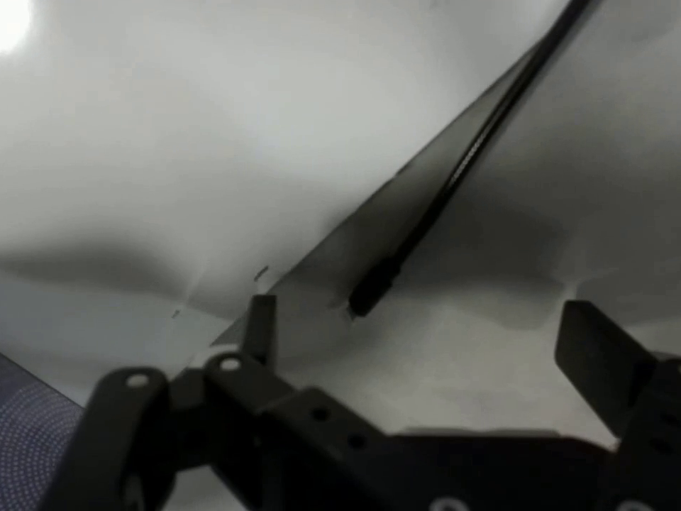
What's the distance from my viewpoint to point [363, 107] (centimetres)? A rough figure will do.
13
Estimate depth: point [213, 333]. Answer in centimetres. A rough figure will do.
18
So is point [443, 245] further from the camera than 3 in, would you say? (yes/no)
yes
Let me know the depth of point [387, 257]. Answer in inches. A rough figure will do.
6
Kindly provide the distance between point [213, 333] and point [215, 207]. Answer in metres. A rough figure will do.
0.05
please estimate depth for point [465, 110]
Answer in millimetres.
129
